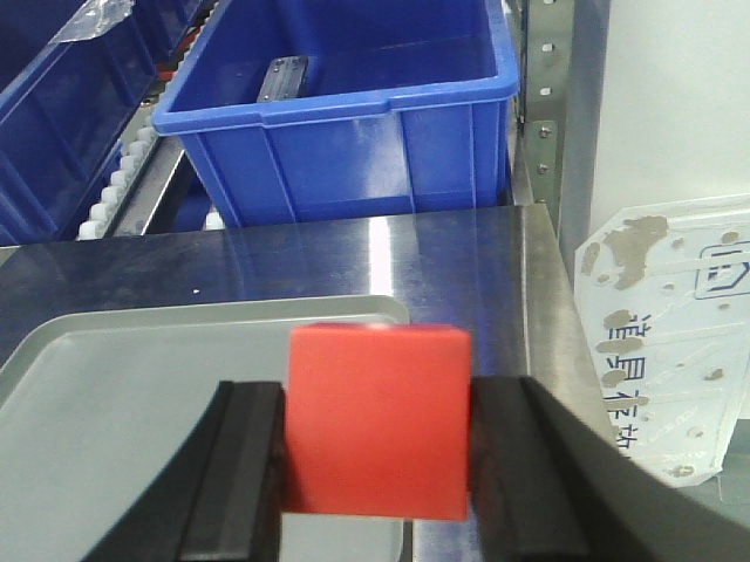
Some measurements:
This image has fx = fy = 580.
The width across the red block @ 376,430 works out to 33 millimeters.
